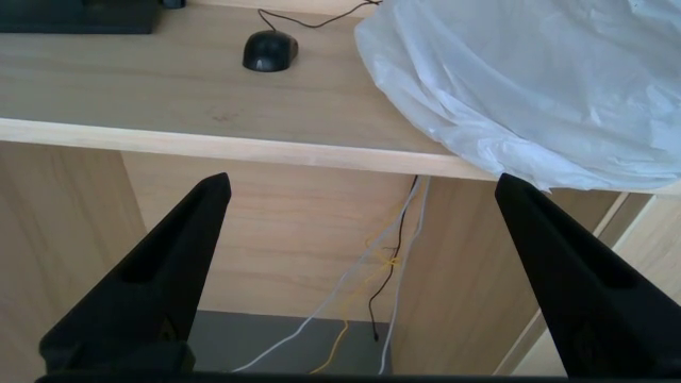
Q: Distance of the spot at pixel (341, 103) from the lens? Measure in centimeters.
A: 30.4
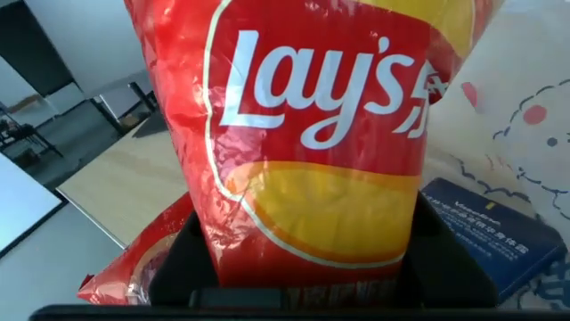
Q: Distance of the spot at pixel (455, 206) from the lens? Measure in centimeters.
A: 19.7
